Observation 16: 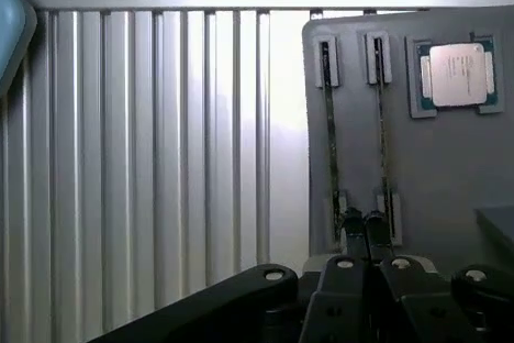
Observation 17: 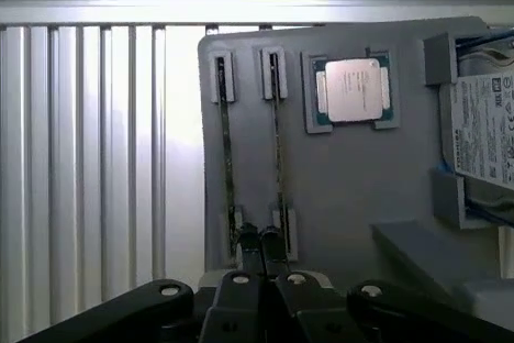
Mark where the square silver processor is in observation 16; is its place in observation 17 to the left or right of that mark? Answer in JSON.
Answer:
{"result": "left"}
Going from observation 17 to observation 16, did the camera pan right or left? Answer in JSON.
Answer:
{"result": "left"}
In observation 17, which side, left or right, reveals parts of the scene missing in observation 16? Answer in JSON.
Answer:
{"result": "right"}
